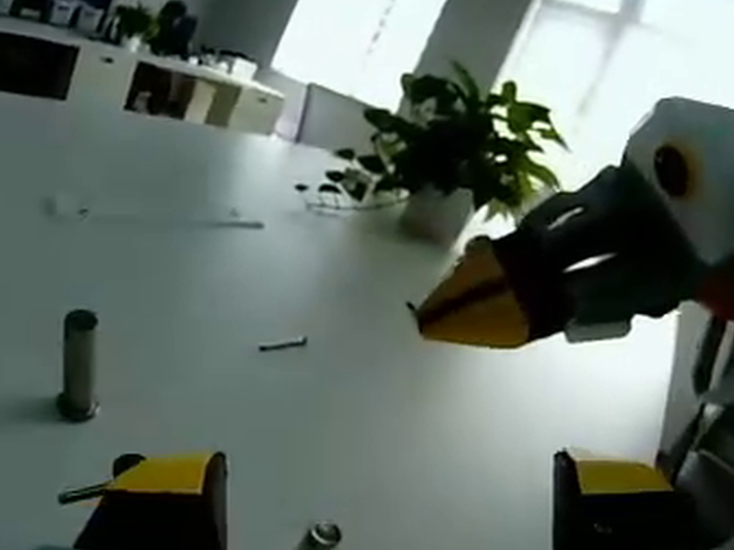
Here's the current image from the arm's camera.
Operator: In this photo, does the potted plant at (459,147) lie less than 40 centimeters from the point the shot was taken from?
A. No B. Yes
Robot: A.
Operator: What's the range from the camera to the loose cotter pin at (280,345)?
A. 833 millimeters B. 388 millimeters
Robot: B.
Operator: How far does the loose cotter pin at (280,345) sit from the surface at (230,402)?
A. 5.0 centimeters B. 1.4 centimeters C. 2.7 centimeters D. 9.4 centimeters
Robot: D.
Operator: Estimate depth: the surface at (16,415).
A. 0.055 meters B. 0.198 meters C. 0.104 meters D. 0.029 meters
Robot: B.
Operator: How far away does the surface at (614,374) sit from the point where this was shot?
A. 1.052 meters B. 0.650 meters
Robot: B.
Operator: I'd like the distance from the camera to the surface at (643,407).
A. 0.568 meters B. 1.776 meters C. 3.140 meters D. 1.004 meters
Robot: A.
